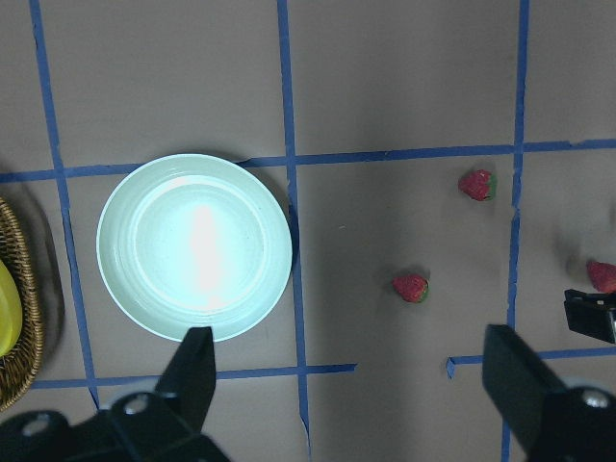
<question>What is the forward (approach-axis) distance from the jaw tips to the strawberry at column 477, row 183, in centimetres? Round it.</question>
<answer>30</answer>
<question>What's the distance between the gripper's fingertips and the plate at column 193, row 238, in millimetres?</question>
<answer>345</answer>
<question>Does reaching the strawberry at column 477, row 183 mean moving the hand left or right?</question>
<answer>right</answer>
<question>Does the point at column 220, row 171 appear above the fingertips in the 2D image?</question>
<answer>yes</answer>
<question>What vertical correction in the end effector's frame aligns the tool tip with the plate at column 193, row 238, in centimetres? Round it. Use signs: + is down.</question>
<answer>4</answer>
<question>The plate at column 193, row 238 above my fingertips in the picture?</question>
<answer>yes</answer>
